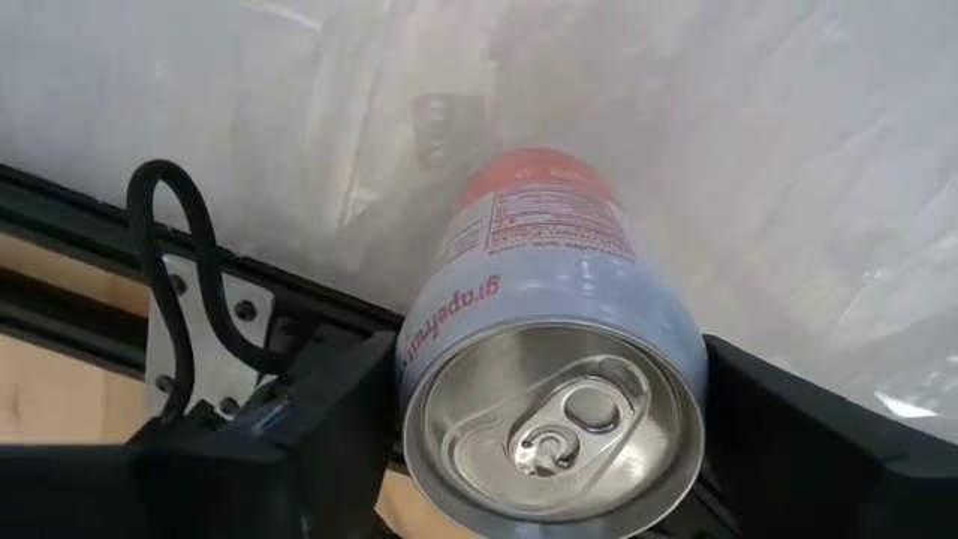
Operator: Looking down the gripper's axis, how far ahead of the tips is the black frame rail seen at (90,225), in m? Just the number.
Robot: 0.100
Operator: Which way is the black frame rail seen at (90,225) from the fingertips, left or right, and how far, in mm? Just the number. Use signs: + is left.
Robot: 176
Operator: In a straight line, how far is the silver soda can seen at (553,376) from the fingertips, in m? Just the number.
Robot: 0.024
